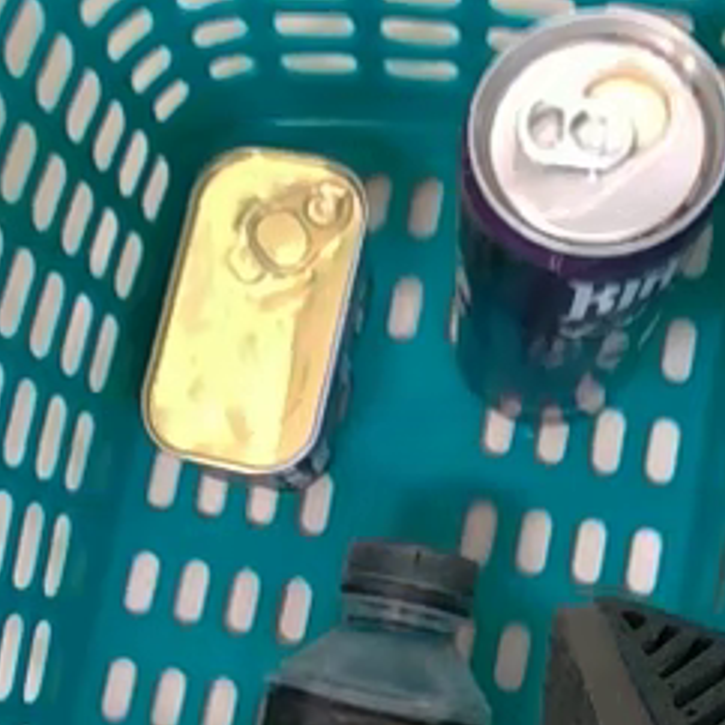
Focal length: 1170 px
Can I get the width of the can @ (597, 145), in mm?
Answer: 51 millimetres
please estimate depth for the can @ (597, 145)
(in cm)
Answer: 24.4 centimetres
